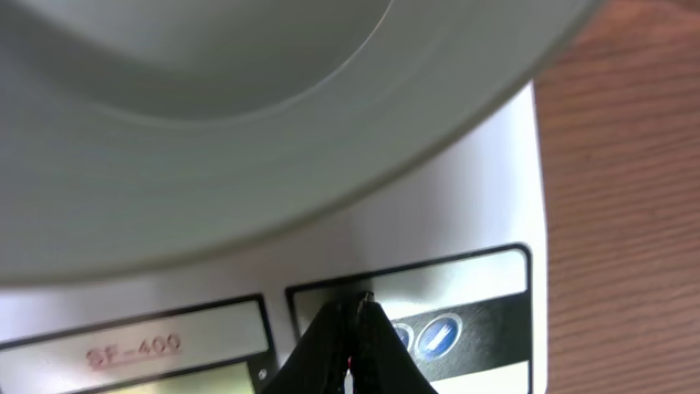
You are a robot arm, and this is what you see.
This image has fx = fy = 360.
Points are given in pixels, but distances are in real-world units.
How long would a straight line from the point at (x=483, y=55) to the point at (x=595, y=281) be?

Approximately 9 cm

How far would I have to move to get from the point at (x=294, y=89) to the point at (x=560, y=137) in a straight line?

Approximately 9 cm

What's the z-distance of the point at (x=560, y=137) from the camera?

Approximately 12 cm

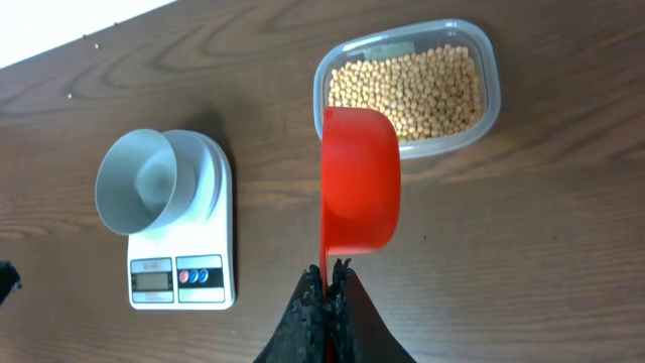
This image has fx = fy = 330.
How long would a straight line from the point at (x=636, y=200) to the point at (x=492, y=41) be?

Approximately 20 cm

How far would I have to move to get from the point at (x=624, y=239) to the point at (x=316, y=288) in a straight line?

Approximately 32 cm

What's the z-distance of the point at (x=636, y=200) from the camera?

Approximately 28 cm

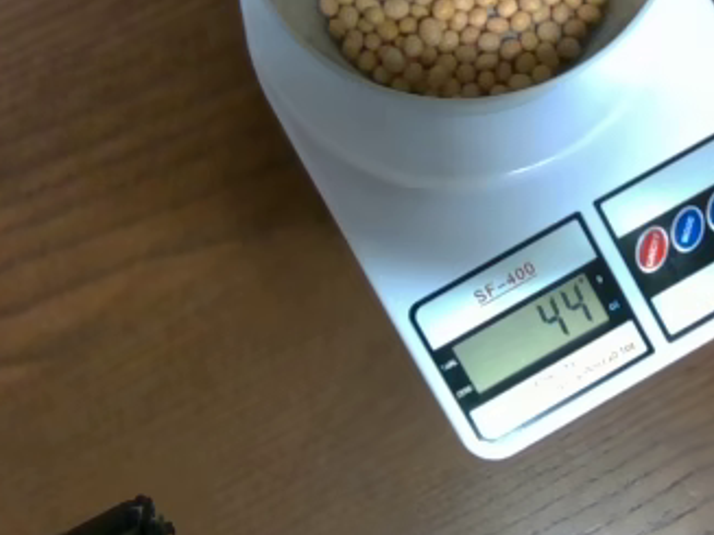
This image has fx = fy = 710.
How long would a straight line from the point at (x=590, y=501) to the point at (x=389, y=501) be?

Approximately 7 cm

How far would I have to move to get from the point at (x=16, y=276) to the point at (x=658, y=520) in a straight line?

Approximately 25 cm

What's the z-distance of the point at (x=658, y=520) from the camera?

Approximately 24 cm

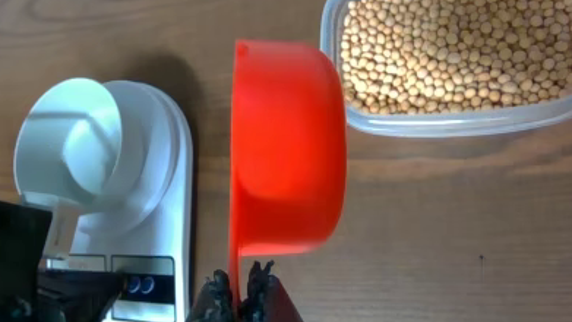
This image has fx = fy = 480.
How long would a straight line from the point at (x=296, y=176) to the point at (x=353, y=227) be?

Approximately 28 cm

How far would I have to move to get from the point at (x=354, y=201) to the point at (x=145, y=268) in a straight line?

Approximately 18 cm

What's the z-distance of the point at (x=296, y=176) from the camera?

Approximately 9 cm

